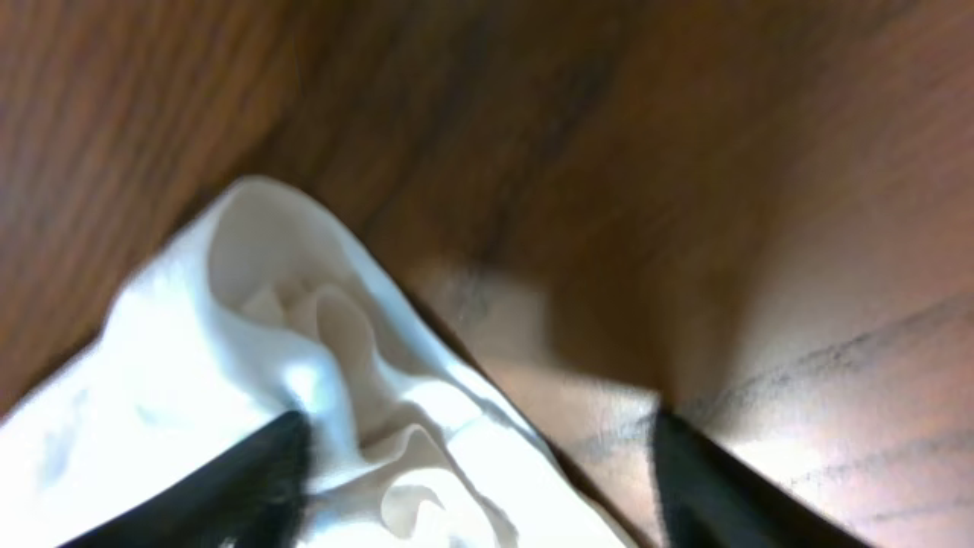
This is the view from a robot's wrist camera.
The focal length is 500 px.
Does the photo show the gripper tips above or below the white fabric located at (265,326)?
below
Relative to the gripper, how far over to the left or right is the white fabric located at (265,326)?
0.038 m to the left
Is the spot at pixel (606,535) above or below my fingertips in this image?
below
